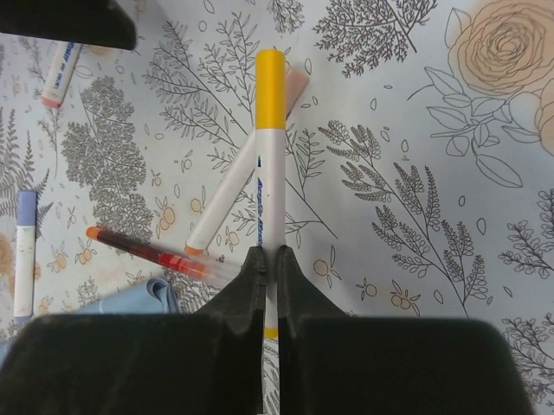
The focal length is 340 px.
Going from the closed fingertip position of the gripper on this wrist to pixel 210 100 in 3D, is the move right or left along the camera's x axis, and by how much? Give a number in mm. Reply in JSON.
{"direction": "left", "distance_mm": 38}

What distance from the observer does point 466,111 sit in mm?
143

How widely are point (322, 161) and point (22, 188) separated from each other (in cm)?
28.4

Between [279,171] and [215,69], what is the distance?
97 millimetres

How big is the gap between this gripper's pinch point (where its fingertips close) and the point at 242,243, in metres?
0.054

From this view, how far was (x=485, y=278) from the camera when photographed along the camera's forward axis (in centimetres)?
14.5

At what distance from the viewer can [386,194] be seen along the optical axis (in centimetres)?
16.1

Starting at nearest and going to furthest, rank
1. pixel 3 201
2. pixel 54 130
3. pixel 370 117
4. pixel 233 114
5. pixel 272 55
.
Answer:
pixel 272 55 → pixel 370 117 → pixel 233 114 → pixel 54 130 → pixel 3 201

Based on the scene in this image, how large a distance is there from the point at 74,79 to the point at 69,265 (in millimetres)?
149

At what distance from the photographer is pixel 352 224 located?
0.169 m

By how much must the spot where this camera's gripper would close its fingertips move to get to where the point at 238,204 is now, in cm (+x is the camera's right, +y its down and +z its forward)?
(-2.1, -2.3, 5.0)

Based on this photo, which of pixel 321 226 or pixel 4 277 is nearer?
pixel 321 226

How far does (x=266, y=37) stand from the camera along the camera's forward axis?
0.598ft

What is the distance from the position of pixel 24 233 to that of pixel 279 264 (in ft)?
0.913

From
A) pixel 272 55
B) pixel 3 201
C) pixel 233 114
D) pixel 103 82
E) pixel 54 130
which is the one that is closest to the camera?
pixel 272 55

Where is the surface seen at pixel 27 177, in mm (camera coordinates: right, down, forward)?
(-222, -30, 298)

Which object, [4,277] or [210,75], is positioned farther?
[4,277]

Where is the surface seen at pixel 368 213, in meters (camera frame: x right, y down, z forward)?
(0.044, 0.001, 0.166)

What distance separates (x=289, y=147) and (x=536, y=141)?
0.108 metres

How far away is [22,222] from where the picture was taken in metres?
0.290

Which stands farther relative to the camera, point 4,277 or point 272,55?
point 4,277

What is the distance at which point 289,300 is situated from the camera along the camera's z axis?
8.7cm

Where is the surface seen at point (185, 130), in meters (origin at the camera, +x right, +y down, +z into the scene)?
(-0.057, -0.050, 0.212)

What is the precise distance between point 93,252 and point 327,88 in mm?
215

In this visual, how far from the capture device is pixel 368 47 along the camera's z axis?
0.159 metres

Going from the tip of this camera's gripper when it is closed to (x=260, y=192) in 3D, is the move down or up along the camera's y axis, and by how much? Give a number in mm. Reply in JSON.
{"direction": "up", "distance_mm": 27}

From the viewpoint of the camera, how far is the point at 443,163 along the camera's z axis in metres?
0.149
